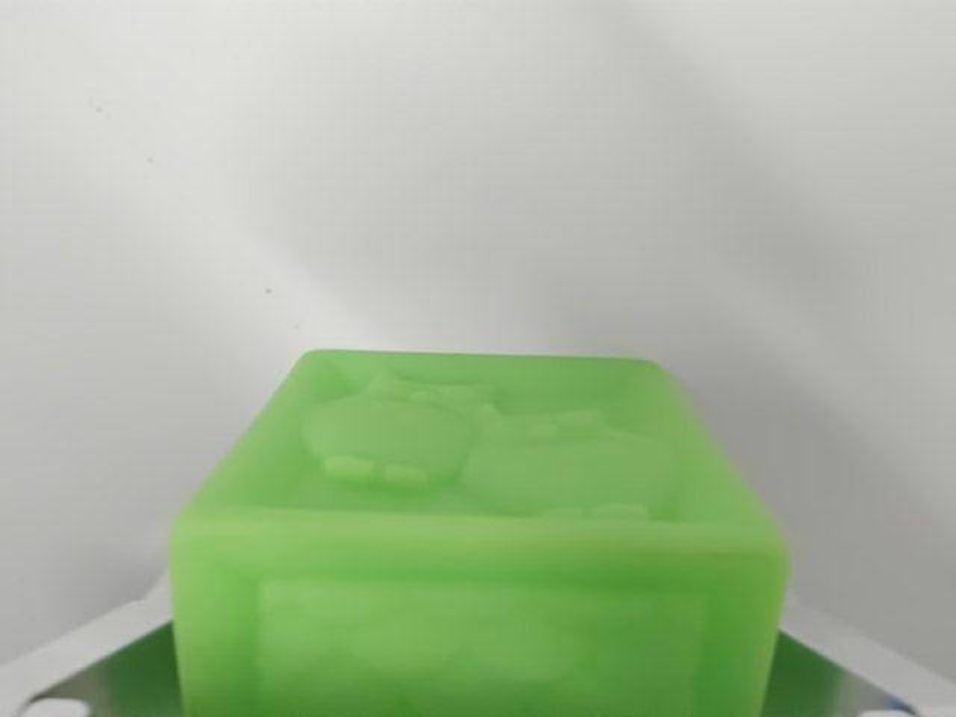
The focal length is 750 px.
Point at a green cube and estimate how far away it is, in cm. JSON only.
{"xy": [436, 534], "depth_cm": 6.9}
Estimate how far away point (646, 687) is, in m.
0.074
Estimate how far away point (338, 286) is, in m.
0.109
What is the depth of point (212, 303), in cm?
11.0
